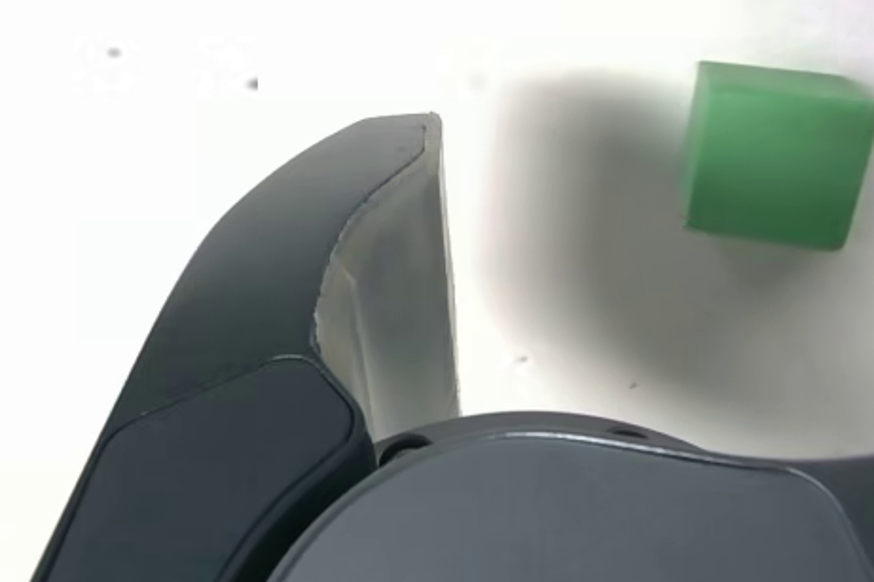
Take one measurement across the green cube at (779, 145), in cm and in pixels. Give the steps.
True span ≈ 4.8 cm
Opposite edges: (767, 240), (790, 71)
Span in pixels = √((790 - 767)² + (240 - 71)²) = 171 px
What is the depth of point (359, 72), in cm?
25.2
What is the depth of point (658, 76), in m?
0.227
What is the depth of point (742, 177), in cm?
19.1
